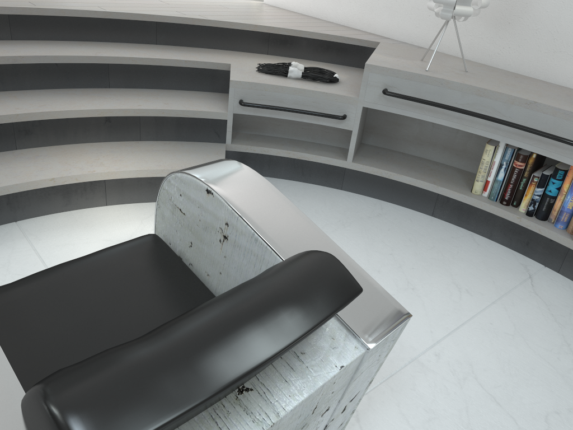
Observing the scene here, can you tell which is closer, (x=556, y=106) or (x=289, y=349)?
(x=289, y=349)

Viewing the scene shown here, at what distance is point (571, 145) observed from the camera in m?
2.07

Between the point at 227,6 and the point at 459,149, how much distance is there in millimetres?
1978

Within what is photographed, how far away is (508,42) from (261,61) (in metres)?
1.37

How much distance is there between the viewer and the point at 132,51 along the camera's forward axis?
2.80m

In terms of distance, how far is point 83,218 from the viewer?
218 centimetres

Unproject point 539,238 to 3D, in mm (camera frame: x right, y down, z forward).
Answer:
(1153, 176, 2264)

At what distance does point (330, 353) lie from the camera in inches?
35.5

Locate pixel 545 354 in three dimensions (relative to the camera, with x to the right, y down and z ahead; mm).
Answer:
(915, 545, 1750)

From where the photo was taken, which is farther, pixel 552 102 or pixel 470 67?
pixel 470 67

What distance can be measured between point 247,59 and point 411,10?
1048mm

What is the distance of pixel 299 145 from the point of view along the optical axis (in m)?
2.78

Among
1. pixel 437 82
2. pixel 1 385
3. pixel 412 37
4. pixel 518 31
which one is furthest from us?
pixel 412 37

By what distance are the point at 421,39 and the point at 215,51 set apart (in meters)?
1.26

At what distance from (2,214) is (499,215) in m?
2.21

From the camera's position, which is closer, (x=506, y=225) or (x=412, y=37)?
(x=506, y=225)

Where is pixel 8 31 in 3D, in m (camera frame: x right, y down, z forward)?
(-1.50, -0.91, 2.67)

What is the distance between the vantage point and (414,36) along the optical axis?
10.0ft

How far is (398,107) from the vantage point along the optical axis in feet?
8.01

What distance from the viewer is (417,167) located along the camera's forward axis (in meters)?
2.69

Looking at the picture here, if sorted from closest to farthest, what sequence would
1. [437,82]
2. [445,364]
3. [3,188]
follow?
1. [445,364]
2. [3,188]
3. [437,82]

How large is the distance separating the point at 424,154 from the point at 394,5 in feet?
3.31

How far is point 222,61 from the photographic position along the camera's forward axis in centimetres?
284
